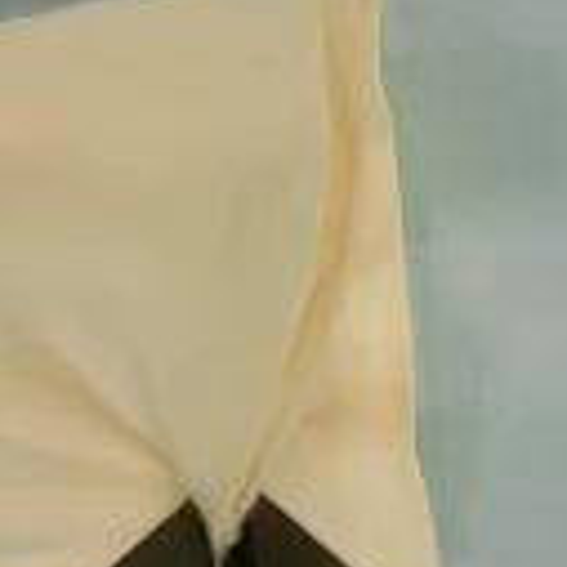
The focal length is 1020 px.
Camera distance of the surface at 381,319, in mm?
approximately 235 mm
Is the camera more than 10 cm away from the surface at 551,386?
yes
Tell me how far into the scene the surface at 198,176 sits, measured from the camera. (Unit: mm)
approximately 237 mm
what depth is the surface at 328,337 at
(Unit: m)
approximately 0.237 m
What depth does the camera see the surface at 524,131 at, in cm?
approximately 22.2 cm
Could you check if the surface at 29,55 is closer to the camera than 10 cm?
no
